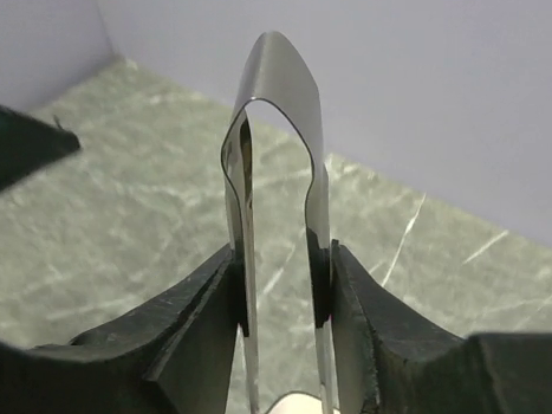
ok so point (276, 246) and point (231, 30), which one is further away from the camera in this shot
A. point (276, 246)
B. point (231, 30)
B
Point (231, 30) is how far from point (168, 69)?
A. 29.6 cm
B. 17.5 cm
B
Check: point (337, 49) nearer than 93 cm to camera?
A. Yes
B. No
A
how far away is point (36, 312) from the camera in this shot
A. 30.7 cm
B. 45.9 cm
B
Distance of point (119, 88) from the lens?
A. 305.7 cm
B. 146.5 cm
C. 70.2 cm
C
